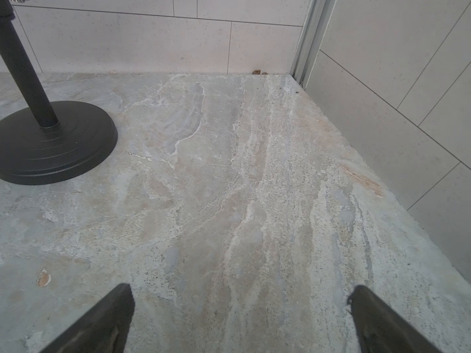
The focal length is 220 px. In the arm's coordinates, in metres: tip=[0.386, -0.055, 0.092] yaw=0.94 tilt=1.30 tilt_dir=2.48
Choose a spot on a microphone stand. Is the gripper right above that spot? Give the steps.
Microphone stand: at (47, 142)
Going straight down, the gripper lands at: (226, 344)
Offset right in the picture ≈ -0.196 m
Offset up in the picture ≈ 0.151 m
Picture right, in the arm's axes = (cos(yaw), sin(yaw)) = (cos(0.94), sin(0.94)) = (0.590, 0.808)
Picture up, in the arm's axes = (-sin(yaw), cos(yaw)) = (-0.808, 0.590)
Move = offset right × picture right + offset up × picture up = -0.196 × (0.590, 0.808) + 0.151 × (-0.808, 0.590) = (-0.238, -0.069) m
New position = tip + move = (0.386, -0.055) + (-0.238, -0.069) = (0.148, -0.124) m
Length of the move = √((-0.238)² + (-0.069)²) = 0.248 m
Lined up (within 0.02 m)? 0.248 ≥ 0.02, so no
